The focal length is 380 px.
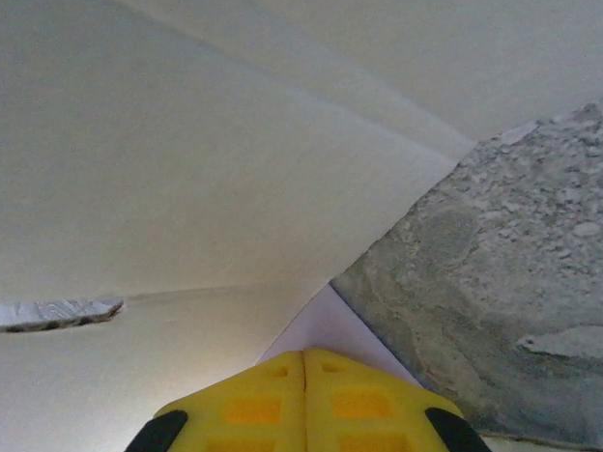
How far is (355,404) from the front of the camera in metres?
0.07

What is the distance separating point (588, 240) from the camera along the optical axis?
6.5 centimetres

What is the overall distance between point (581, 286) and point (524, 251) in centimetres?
1.1

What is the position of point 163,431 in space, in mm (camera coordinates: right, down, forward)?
(-22, 32, 59)

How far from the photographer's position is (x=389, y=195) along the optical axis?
0.07m

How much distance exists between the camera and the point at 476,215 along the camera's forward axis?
0.07 m

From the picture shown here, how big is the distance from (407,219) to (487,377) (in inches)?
1.41

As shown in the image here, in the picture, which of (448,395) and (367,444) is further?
(448,395)

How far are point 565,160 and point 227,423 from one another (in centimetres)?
7.3

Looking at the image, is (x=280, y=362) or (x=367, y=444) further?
(x=280, y=362)

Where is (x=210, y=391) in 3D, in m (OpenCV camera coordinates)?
(-0.017, 0.032, 0.071)

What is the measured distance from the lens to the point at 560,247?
0.07 metres

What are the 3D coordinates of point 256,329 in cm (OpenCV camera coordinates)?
(-1.1, 2.6, 9.5)

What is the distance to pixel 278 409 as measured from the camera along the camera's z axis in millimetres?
68

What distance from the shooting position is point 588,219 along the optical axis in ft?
0.21

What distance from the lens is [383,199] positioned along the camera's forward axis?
7.5 cm

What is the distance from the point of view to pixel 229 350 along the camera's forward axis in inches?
3.83

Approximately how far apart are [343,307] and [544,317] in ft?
0.14

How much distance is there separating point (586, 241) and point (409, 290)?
3.4 centimetres

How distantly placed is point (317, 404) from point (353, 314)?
29 mm
